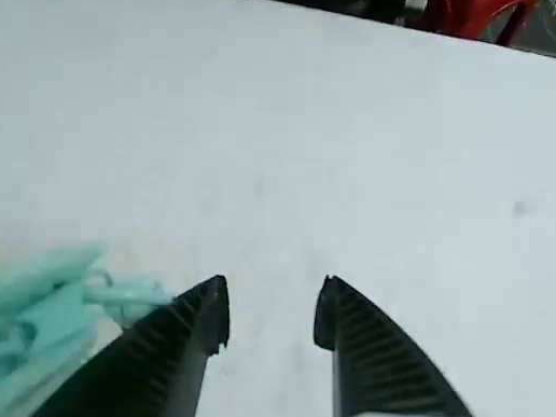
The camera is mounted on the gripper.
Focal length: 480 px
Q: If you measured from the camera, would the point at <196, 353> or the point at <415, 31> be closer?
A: point at <196, 353>
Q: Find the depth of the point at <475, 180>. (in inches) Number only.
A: 14.2
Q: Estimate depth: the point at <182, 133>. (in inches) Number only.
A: 13.1
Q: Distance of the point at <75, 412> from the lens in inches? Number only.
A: 3.2
